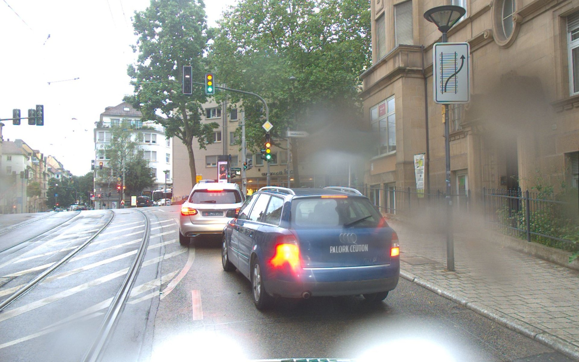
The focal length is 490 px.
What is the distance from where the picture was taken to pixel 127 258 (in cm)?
987

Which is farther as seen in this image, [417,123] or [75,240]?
[417,123]

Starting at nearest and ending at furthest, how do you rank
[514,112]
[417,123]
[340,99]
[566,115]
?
1. [566,115]
2. [514,112]
3. [417,123]
4. [340,99]

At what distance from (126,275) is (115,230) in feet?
27.4

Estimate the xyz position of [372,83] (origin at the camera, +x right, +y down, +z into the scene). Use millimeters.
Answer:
(3367, -3912, 21021)

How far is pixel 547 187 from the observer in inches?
412

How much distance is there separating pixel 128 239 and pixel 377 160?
441 inches

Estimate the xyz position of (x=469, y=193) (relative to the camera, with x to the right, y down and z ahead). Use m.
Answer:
(5.15, 0.44, 14.34)

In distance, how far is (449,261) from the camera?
8.83 m

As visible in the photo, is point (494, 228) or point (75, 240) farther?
point (75, 240)

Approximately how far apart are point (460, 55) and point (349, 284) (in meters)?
4.83

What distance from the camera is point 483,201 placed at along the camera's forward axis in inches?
561

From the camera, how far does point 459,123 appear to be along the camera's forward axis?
1656 cm

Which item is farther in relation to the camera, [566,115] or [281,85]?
[281,85]

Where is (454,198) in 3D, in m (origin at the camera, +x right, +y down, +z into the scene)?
(5.43, 0.65, 16.47)

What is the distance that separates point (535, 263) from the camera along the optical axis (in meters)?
8.59

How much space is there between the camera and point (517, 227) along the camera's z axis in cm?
1040

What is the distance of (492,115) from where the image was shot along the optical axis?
13.3 meters

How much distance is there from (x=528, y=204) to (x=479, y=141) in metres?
4.79

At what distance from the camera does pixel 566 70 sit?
11724mm

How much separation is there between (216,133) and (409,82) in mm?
47868

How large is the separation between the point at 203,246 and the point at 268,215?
5.89 m

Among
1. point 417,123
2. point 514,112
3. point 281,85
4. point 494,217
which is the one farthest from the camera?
point 281,85
